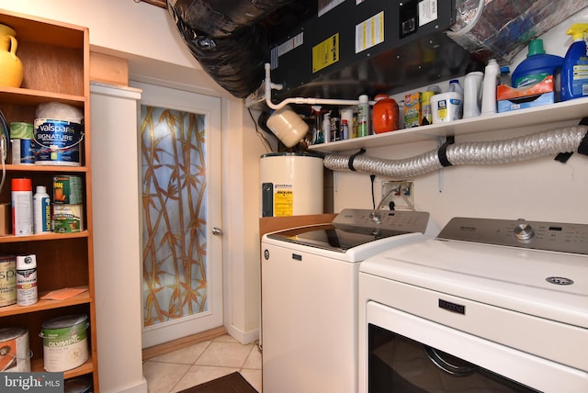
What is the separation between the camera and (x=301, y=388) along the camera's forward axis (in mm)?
1412

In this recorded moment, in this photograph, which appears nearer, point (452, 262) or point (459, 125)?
point (452, 262)

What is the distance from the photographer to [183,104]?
95.7 inches

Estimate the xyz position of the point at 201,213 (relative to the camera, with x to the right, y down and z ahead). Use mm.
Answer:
(-785, 145, 2580)

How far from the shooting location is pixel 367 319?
112cm

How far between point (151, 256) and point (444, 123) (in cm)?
219

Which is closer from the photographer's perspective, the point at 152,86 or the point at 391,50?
the point at 391,50

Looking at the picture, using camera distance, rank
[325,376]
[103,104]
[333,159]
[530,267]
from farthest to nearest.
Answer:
[333,159] → [103,104] → [325,376] → [530,267]

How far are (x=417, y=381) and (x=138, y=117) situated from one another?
87.7 inches

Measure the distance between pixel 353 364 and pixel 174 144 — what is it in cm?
204

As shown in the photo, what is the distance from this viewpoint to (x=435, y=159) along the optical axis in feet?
5.13

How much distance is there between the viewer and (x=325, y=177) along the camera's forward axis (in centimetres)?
242

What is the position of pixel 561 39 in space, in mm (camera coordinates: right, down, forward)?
(1101, -648, 1248)

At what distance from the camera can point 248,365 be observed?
2.20m

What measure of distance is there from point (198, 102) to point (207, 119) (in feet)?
0.50

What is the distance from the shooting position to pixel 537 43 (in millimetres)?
1250

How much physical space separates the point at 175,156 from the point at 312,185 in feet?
3.83

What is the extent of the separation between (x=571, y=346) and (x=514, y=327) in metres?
0.11

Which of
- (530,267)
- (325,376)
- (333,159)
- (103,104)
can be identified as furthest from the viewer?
(333,159)

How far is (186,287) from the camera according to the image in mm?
2533

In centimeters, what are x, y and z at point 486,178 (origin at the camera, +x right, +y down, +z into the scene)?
(95, -9, 150)

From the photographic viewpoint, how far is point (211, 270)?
2623mm

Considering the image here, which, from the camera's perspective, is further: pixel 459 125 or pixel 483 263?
pixel 459 125
